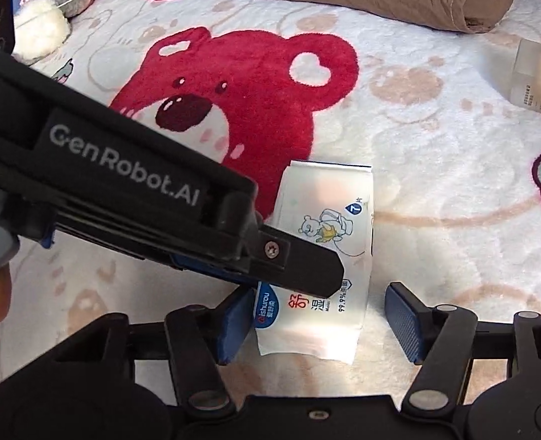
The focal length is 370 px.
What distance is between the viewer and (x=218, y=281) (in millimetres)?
179

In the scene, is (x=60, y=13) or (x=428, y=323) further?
(x=60, y=13)

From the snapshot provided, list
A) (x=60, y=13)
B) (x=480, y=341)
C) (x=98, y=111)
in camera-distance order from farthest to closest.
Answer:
(x=60, y=13) → (x=480, y=341) → (x=98, y=111)

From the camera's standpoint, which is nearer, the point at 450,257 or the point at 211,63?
the point at 450,257

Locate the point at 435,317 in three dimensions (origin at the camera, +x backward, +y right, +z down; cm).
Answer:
(-9.3, 4.5, 2.7)

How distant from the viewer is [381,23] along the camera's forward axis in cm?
25.6

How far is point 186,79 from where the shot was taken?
29.3cm

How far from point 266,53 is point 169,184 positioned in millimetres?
240

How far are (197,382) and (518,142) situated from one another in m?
0.193

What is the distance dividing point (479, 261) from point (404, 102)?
11.2 centimetres

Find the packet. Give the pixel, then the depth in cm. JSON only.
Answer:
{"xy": [327, 222], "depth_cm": 14.6}

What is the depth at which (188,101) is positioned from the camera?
10.71 inches

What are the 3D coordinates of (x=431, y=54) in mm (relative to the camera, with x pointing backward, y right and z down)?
(-222, 109, -115)

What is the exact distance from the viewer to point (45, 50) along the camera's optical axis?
0.498 metres

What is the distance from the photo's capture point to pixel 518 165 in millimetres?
158

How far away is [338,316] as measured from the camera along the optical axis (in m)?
0.128

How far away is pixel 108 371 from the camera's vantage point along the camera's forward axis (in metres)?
0.066

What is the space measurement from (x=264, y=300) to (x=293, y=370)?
3.4 cm
